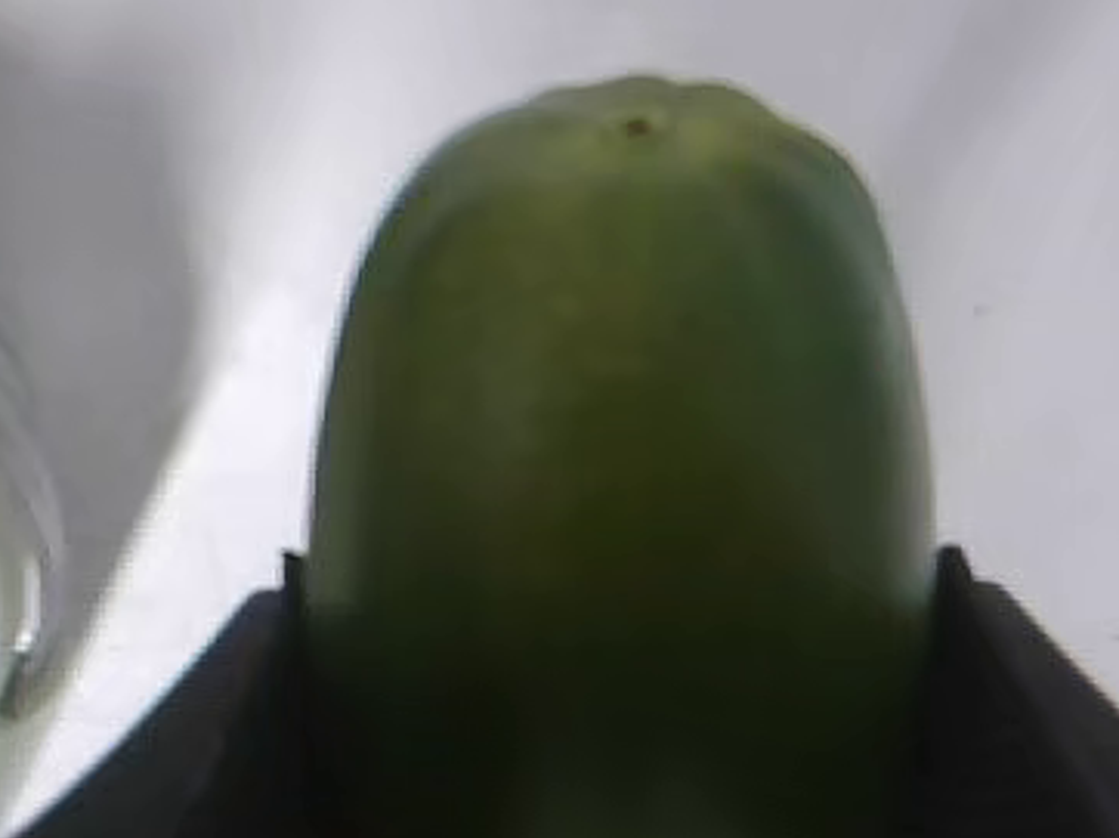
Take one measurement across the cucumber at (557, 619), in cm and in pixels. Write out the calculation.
True span: about 4.1 cm
Endpoints: (310, 619), (925, 619)
Apparent span = 925 - 310 = 615 px
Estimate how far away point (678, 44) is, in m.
0.170
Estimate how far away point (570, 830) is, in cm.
8.9
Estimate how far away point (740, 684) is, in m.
0.088
